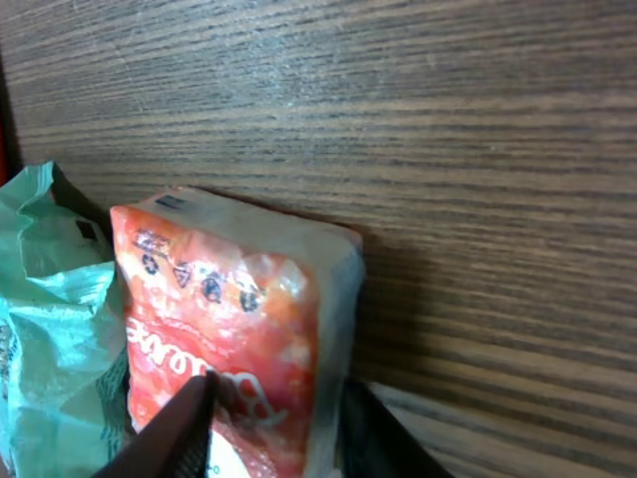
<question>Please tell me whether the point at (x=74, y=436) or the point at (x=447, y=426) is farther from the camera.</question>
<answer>The point at (x=74, y=436).</answer>
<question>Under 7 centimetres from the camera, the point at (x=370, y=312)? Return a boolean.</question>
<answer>False</answer>
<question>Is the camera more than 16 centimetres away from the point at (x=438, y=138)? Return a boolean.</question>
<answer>False</answer>
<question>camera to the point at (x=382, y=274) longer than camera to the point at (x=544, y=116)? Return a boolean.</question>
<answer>True</answer>
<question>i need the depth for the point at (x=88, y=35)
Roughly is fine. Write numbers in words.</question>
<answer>Eleven centimetres.</answer>
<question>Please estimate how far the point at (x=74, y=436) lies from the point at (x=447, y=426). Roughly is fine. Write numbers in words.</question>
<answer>Eleven centimetres.</answer>
